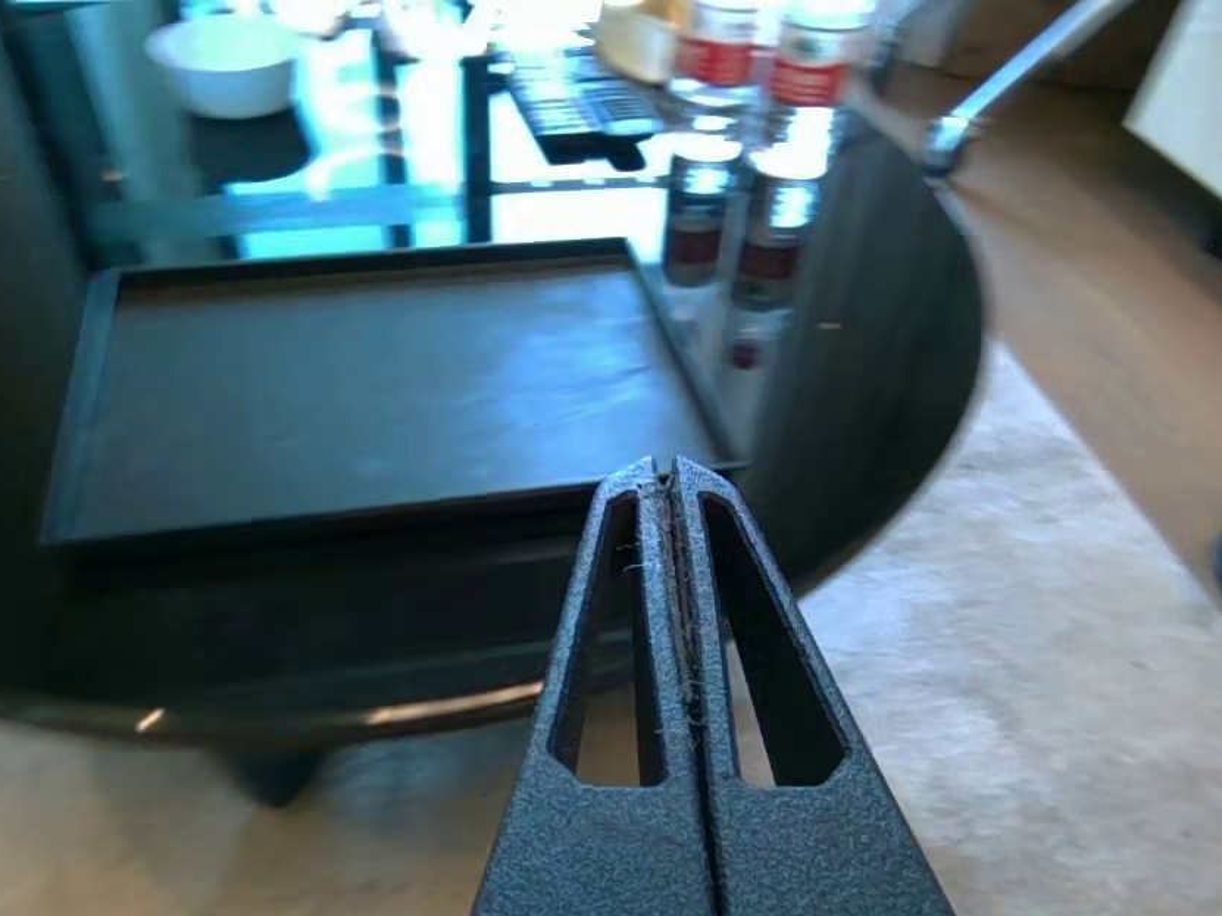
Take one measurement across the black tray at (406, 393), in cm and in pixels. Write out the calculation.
Real size ≈ 37.6 cm
Edges: (64, 417), (692, 373)
Size in pixels = √((692 − 64)² + (417 − 373)²) = 630 px
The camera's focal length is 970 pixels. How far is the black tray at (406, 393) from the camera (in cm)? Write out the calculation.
Distance from the camera = focal length × real size / size in pixels = 970 × 37.6 / 630 = 57.9 cm
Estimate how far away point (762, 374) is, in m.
0.620
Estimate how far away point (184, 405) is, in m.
0.575
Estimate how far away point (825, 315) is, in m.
0.670
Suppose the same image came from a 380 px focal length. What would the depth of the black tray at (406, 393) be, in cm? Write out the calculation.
Distance from the camera = focal length × real size / size in pixels = 380 × 37.6 / 630 = 22.7 cm
